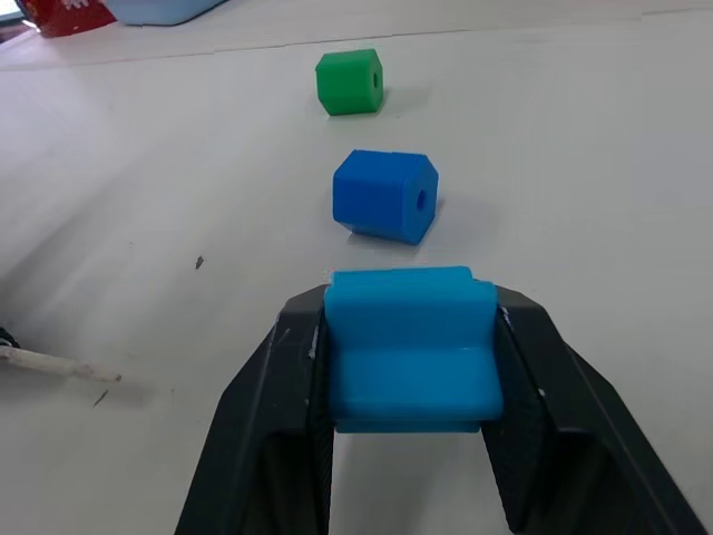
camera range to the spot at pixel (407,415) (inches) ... 2.8
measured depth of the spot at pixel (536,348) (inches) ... 2.6
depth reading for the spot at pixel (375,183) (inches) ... 5.9
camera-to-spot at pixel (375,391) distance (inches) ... 2.9
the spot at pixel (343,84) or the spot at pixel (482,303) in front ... spot at pixel (482,303)
